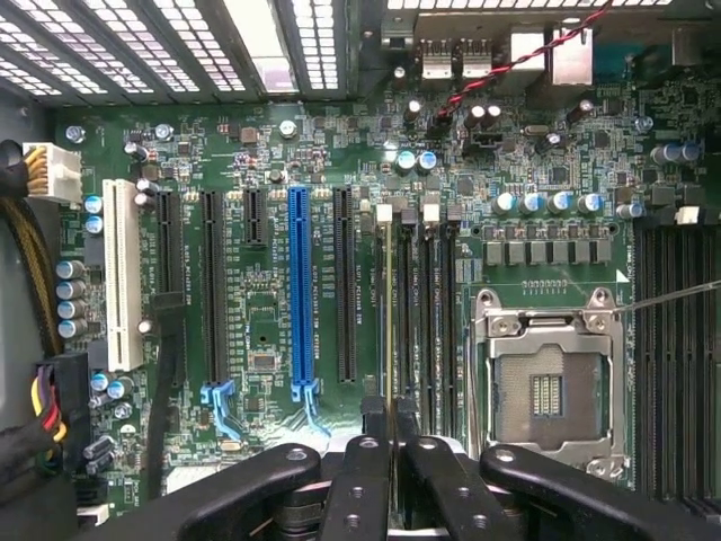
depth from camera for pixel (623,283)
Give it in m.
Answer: 0.215 m.
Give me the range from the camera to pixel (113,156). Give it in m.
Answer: 0.210 m.
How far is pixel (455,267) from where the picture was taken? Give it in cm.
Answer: 21.1 cm.
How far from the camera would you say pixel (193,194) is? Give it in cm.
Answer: 21.2 cm.
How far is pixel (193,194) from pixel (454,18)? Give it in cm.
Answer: 13.9 cm.
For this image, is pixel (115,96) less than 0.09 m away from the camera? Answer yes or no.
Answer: No.
